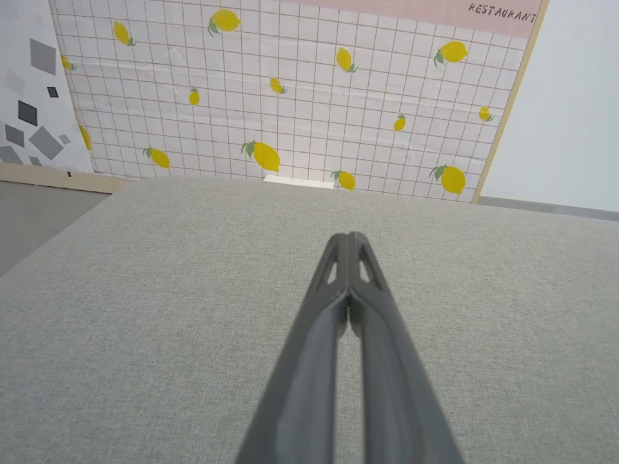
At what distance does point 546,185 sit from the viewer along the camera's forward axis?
1.120m

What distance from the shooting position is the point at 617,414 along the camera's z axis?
203 millimetres

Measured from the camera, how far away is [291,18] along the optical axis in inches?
30.80

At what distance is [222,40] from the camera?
831mm

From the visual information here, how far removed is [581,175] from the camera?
3.549 ft

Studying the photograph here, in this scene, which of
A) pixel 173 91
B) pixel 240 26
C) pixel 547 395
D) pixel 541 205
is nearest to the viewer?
pixel 547 395

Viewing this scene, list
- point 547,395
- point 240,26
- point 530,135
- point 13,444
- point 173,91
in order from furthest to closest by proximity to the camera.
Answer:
point 530,135, point 173,91, point 240,26, point 547,395, point 13,444

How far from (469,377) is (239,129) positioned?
0.906 meters

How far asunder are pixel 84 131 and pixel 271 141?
0.590m

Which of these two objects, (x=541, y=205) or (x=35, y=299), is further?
(x=541, y=205)

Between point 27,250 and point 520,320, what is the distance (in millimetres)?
1132

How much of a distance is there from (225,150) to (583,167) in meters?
1.281

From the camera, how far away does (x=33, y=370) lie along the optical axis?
23.1 centimetres

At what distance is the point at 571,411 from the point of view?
0.206 metres

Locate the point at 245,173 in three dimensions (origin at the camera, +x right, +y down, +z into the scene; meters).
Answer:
(-0.204, -0.189, 1.026)

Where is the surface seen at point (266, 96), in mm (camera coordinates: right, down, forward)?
(-121, -386, 898)

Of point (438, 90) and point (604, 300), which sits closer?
point (604, 300)

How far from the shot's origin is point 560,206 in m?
1.149

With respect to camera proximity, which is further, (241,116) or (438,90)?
(241,116)

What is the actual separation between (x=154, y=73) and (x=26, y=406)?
920mm

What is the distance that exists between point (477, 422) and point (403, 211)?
0.279 metres

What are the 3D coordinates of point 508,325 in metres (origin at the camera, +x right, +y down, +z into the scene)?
(0.175, 0.083, 0.265)

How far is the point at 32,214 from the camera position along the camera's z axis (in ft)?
3.374
